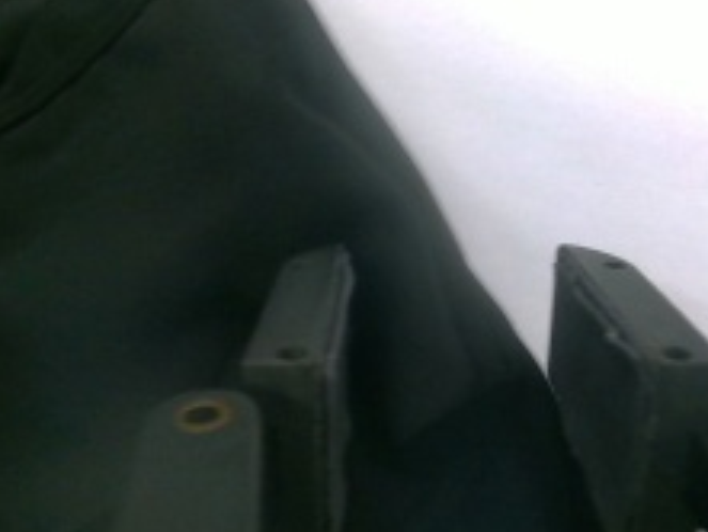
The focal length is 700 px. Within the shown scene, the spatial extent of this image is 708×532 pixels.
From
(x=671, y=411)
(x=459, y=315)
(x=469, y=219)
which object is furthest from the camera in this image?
(x=469, y=219)

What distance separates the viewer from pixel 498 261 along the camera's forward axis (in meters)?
0.127

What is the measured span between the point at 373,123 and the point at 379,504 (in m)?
0.080

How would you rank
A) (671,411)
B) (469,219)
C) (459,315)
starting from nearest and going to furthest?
(671,411), (459,315), (469,219)

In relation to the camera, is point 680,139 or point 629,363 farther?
point 680,139

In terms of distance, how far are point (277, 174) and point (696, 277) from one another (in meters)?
0.084

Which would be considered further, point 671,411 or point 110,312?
point 110,312

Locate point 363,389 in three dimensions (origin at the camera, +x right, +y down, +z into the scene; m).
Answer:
(0.002, 0.019, 0.105)

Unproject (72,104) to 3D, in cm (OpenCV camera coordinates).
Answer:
(-6.5, -3.7, 16.3)

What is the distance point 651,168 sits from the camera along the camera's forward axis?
14.4cm

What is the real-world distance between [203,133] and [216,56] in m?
0.021

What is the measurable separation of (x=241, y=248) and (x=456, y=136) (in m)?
0.052

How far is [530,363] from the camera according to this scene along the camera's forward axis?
10.3cm

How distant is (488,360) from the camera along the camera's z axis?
0.103 metres

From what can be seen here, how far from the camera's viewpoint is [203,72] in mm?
155

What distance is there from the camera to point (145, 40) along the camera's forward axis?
16.5 centimetres

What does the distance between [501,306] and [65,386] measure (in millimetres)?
74

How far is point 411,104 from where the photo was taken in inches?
5.96

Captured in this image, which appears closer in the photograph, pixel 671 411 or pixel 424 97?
pixel 671 411

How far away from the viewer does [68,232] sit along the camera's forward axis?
0.462 ft

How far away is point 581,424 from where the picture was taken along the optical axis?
3.39 inches

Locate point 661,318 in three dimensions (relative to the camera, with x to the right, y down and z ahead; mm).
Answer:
(35, 6, 77)
